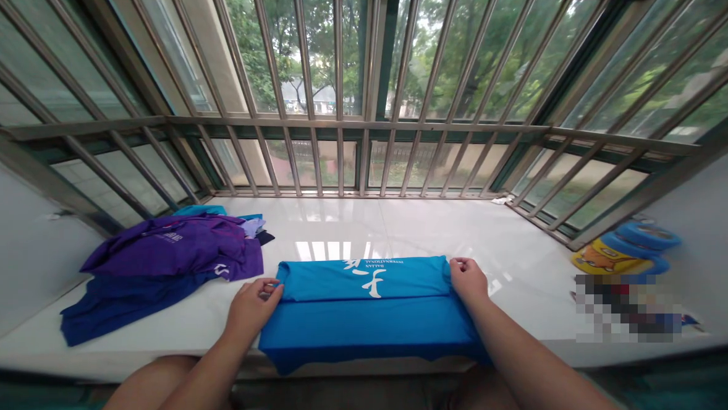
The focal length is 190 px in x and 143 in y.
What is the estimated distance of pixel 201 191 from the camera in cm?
86.2

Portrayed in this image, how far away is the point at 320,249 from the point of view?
4.271ft

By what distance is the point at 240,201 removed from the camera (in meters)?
0.911

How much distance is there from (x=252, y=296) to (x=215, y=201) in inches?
29.46

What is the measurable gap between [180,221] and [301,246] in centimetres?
78.0

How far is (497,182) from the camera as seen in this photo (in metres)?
1.032

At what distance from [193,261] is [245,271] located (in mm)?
131

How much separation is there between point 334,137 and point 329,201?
39.7 centimetres

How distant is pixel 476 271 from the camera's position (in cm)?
49.9

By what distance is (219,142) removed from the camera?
196.9 centimetres

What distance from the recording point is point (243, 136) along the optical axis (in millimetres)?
762

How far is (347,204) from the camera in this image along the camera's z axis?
3.259ft

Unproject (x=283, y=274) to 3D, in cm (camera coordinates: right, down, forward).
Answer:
(-22.4, 25.2, 53.3)

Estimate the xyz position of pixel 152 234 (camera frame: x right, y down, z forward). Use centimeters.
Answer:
(-55.1, 10.2, 48.6)

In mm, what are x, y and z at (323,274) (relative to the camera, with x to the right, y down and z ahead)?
(-112, 251, 532)

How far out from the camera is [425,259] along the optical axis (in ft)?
1.978
